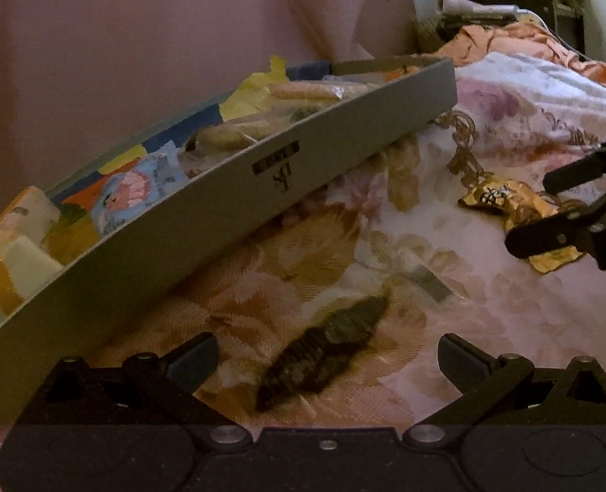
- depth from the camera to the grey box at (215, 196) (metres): 0.125
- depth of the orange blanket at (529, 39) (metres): 0.504
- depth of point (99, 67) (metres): 0.295
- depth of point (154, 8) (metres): 0.306
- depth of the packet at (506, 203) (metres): 0.215
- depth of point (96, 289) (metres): 0.106
